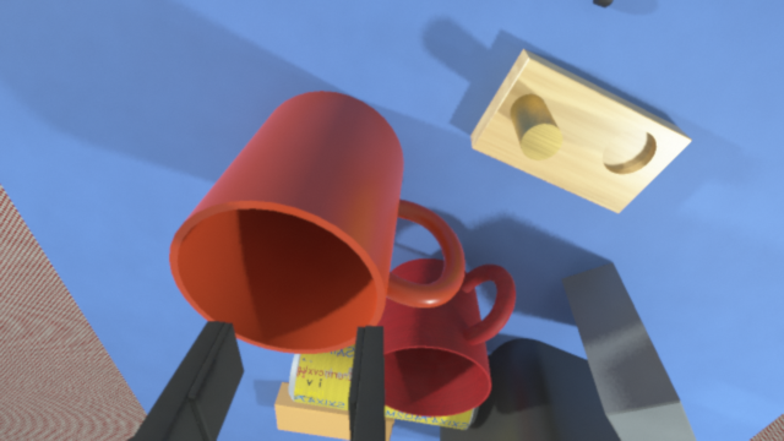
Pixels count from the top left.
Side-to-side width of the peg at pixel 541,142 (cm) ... 1.6
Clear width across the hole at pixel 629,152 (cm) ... 2.4
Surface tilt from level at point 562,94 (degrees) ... 0
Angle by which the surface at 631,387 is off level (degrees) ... 90
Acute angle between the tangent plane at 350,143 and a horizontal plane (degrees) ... 90
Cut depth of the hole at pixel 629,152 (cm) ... 0.5
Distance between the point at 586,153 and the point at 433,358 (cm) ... 16.6
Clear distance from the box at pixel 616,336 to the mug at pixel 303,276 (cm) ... 9.0
